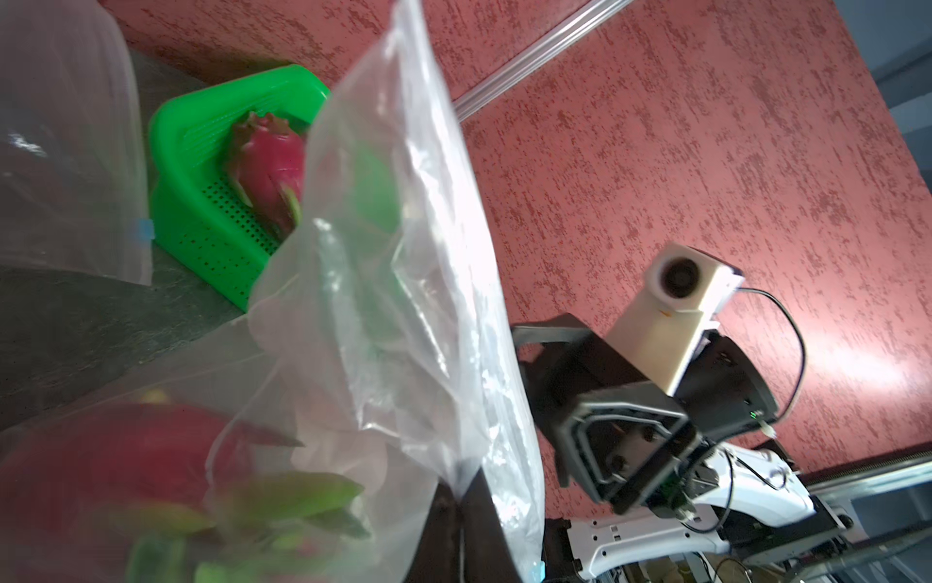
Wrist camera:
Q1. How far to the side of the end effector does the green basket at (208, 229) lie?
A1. 19.8 centimeters to the left

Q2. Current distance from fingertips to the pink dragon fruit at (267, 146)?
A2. 37.8 centimeters

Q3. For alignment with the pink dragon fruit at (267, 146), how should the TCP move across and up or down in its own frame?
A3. 20.7 centimeters to the left; 5.8 centimeters up

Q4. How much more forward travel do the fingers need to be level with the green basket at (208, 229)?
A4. 18.5 centimeters

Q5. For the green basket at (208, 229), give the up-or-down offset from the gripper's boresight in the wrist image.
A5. 1.2 centimeters up

